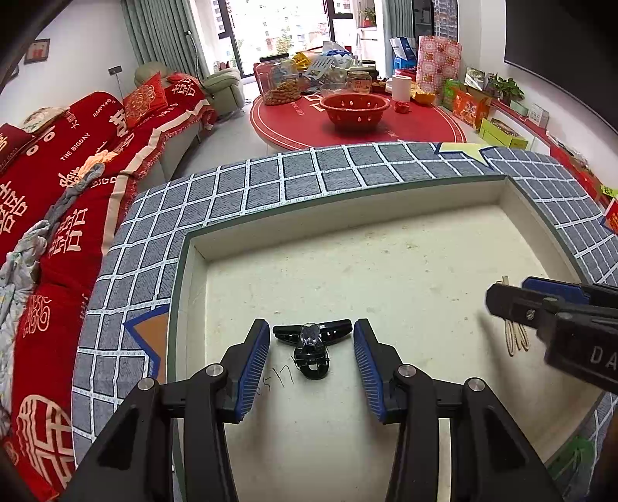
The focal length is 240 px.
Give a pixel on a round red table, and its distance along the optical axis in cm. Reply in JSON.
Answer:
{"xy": [289, 122], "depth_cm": 62.3}

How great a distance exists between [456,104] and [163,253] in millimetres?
2446

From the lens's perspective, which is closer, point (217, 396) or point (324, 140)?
point (217, 396)

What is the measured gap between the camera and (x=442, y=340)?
0.122 metres

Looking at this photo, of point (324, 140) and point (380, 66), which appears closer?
point (324, 140)

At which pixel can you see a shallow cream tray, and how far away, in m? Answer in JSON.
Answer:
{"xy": [386, 216], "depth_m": 0.175}

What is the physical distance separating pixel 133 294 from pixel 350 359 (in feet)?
0.651

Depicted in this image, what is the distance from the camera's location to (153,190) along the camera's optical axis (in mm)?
270

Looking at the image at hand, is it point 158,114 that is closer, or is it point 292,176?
point 292,176

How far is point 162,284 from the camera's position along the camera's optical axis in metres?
0.177

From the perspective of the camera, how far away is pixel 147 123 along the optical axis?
1023mm

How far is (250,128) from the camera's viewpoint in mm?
1687

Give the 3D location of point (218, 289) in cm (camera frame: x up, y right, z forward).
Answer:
(-1.9, -6.8, 16.5)

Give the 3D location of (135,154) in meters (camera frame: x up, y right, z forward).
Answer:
(0.506, -0.813, 0.791)

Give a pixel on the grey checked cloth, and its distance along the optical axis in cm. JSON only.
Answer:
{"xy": [270, 181], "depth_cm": 24.4}

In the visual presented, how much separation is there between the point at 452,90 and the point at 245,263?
8.143 feet

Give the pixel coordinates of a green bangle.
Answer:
[576, 456]

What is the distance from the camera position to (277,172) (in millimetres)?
252

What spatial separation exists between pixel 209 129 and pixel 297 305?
2231 millimetres

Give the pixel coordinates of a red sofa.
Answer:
(58, 161)

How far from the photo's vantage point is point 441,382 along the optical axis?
0.068 m

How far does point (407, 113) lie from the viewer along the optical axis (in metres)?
0.604
